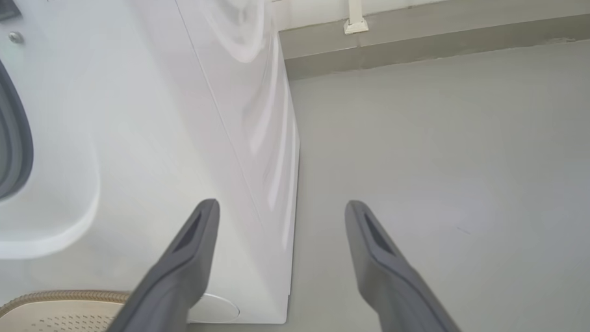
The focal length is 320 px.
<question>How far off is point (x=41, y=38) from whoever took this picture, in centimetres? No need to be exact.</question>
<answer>18 cm</answer>
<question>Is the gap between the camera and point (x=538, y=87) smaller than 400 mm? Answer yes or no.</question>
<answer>no</answer>
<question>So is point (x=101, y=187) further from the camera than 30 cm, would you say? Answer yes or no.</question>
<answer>no</answer>
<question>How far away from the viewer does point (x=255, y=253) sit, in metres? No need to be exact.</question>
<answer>0.31 m</answer>
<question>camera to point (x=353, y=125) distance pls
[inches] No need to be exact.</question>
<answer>29 in</answer>
